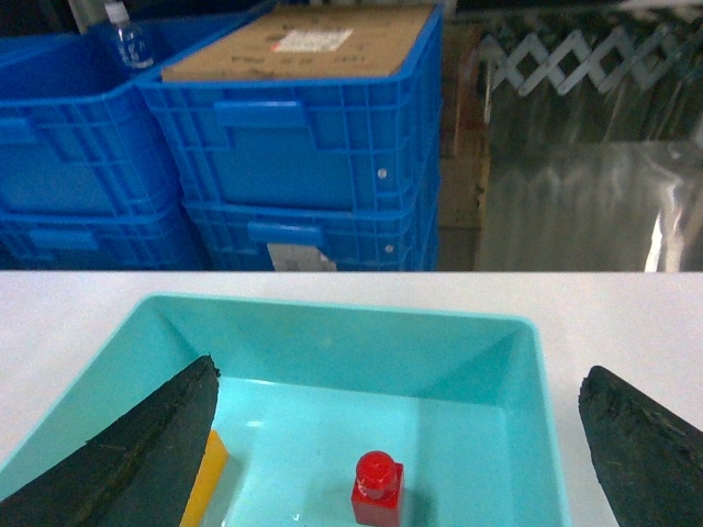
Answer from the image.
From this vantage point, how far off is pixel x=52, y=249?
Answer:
It's 647 mm away.
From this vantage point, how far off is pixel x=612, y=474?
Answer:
It's 89 mm away.
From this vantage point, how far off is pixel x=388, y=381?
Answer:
It's 375 mm away.
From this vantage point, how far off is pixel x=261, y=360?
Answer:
It's 392 mm away.
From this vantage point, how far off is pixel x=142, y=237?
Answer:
It's 598 mm away.
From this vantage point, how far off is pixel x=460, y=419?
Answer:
It's 360 mm away.
